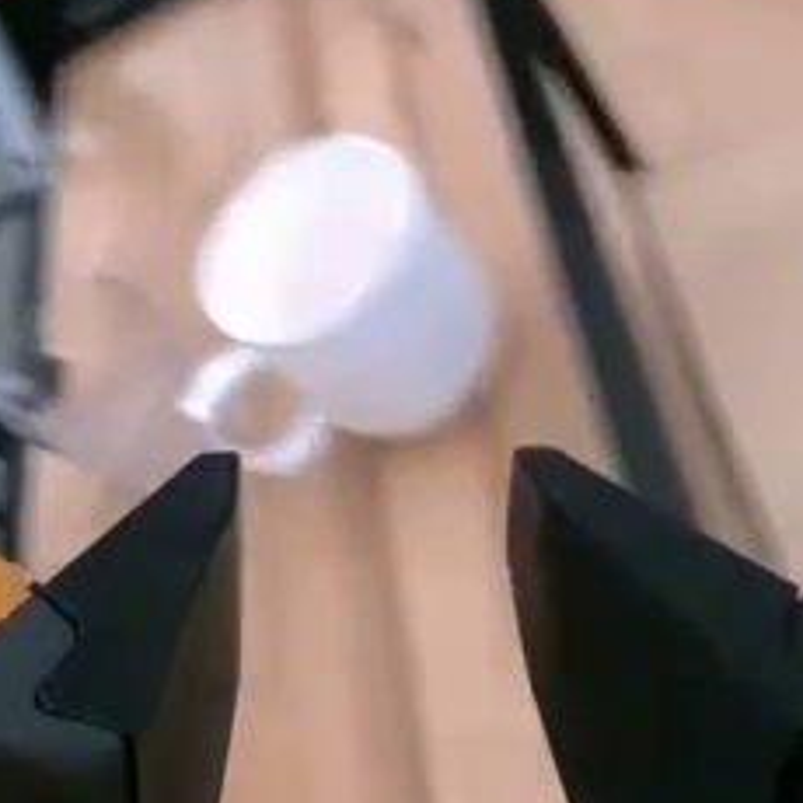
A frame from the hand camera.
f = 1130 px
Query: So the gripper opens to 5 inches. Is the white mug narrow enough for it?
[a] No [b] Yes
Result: [b] Yes
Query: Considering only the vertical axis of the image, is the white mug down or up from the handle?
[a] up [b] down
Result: [a] up
